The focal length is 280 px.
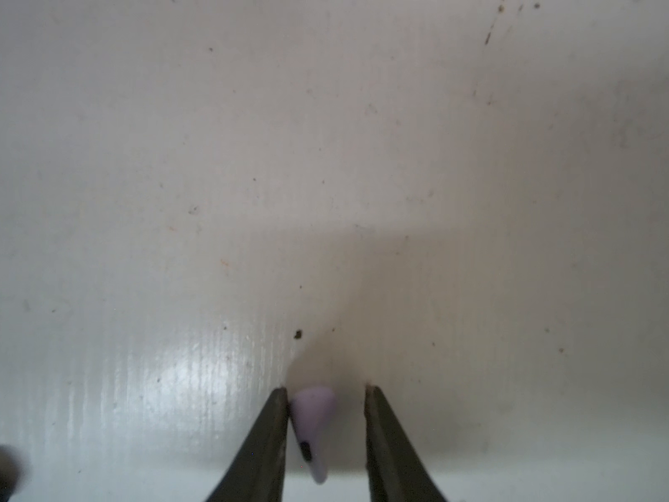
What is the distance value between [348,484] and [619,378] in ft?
0.350

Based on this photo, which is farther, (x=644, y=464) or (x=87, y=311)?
(x=644, y=464)

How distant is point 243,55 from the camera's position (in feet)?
0.290

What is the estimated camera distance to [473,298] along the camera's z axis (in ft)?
0.337

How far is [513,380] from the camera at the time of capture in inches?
4.20

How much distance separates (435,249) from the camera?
0.100 m

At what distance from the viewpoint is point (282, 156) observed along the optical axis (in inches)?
3.63

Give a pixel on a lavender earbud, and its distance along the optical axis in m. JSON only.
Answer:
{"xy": [312, 417], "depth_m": 0.099}

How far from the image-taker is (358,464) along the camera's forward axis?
10.6cm

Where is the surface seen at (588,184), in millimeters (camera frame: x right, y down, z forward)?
(90, -22, 101)

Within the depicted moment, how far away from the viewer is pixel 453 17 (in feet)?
0.307

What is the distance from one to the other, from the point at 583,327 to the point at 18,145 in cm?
20.0

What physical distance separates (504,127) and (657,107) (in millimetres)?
56

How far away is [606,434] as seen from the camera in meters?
0.111

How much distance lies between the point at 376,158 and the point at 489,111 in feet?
0.137

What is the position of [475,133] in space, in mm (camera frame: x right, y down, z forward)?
(48, -38, 97)
